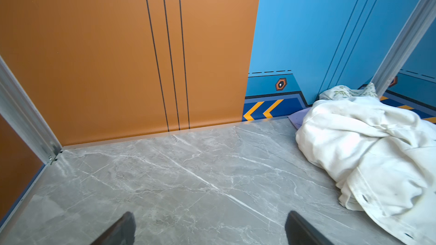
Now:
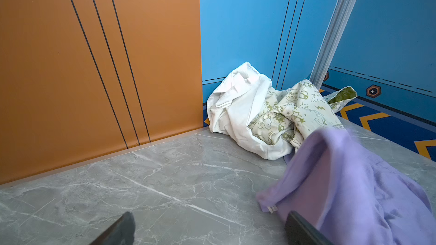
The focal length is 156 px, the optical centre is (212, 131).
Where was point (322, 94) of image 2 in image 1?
[385, 102]
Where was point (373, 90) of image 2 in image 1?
out of view
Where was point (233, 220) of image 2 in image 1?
[272, 219]
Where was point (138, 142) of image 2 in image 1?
[179, 127]
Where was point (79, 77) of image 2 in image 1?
[139, 57]
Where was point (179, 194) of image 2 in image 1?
[217, 182]
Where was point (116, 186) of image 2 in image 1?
[159, 164]
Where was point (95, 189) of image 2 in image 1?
[141, 163]
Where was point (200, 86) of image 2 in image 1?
[246, 79]
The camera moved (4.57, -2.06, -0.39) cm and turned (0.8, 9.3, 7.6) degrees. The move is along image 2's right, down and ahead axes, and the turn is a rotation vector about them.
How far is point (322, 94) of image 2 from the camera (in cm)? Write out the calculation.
In image 1: (385, 102)
Lens distortion: small
With the camera's turn undone = (385, 102) rotated by (-0.8, -9.3, -7.6) degrees = (332, 90)
Parallax in x = 332 - 322 = 10 px
Pixels from centre = 332 - 212 = 120 px
Depth = (focal length * move right - pixels from centre * move ahead) / parallax = (156 * 4.57 - 120 * (-0.39)) / 10 = (712.92 - (-46.8)) / 10 = 759.72 / 10 = 76.0 cm
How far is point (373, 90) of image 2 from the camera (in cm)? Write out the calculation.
In image 1: out of view, so can't triangulate
Depth: about 59.3 cm
